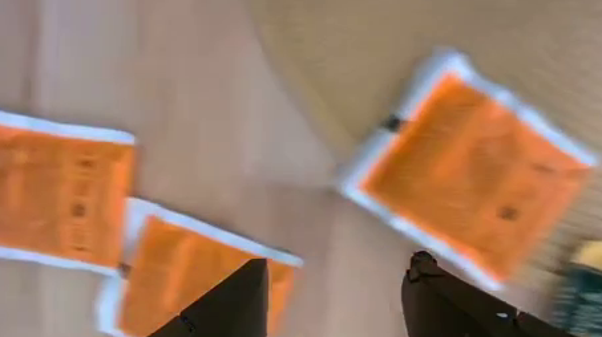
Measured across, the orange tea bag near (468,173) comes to 7 centimeters.
